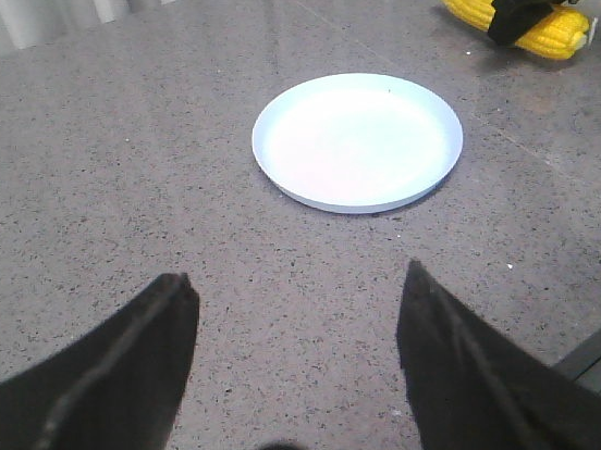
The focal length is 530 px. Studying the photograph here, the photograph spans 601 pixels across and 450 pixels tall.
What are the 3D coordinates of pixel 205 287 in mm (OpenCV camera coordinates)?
(-69, 45, 389)

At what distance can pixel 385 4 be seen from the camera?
0.662 m

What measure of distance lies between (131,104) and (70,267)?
0.212 metres

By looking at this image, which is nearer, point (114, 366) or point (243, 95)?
point (114, 366)

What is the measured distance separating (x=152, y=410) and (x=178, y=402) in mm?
13

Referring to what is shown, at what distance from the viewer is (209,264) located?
40.3cm

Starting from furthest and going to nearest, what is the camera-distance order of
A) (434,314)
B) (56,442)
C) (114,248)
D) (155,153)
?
(155,153)
(114,248)
(434,314)
(56,442)

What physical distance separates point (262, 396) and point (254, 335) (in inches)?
1.66

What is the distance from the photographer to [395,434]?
1.025 feet

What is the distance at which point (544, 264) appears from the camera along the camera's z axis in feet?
1.252

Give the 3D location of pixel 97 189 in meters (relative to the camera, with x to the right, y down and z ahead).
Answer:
(-0.178, -0.031, 0.467)

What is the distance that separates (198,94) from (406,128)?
222 millimetres

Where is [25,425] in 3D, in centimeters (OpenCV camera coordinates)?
(-3.3, 2.4, 6.6)

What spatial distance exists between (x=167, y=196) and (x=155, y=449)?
373 millimetres

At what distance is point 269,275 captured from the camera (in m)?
0.392

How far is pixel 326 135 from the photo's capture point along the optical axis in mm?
489

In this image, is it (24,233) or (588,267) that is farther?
(24,233)

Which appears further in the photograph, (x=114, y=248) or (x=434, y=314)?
(x=114, y=248)

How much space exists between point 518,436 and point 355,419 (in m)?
0.261

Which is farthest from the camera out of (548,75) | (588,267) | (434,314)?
(548,75)

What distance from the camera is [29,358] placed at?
36.1cm

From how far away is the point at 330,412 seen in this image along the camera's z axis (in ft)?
1.061

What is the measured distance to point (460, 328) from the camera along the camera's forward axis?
9.2cm
